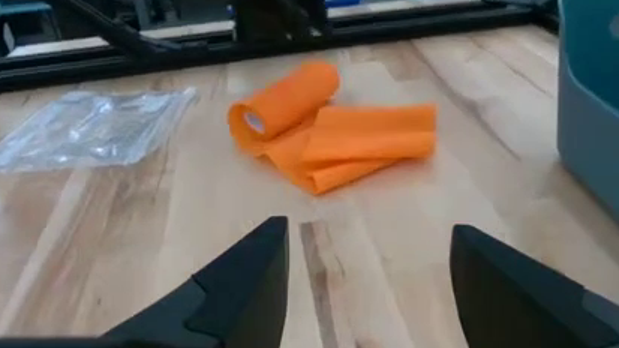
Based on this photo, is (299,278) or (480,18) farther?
(480,18)

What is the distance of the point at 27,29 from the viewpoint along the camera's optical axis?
7.343ft

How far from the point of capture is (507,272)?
80mm

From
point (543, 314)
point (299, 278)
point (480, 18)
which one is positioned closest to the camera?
point (543, 314)

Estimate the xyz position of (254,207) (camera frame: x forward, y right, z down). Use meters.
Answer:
(0.350, -0.039, 0.024)

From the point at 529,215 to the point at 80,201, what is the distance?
1.065 feet

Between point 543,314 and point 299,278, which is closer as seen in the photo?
point 543,314

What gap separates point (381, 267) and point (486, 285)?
0.206 meters

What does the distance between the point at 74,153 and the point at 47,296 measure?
0.167 meters

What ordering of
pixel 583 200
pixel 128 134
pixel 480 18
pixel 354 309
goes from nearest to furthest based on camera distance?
pixel 354 309 < pixel 583 200 < pixel 128 134 < pixel 480 18

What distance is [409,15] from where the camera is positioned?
0.642 m

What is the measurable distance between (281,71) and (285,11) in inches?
6.27

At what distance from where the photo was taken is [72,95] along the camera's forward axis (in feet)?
1.759

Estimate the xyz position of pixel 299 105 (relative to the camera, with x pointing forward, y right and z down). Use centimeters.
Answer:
(41.8, -0.9, -5.9)

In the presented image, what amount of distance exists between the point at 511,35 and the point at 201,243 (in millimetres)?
478

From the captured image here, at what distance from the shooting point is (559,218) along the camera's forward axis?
311 millimetres

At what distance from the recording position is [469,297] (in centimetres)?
9.3

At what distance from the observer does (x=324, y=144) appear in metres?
0.374

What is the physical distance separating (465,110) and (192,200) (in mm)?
256

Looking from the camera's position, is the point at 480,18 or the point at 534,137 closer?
the point at 534,137

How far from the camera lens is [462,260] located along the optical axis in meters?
0.098

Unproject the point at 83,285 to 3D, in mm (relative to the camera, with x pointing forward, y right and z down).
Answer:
(300, -136, 67)

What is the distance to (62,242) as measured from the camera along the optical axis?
1.106ft
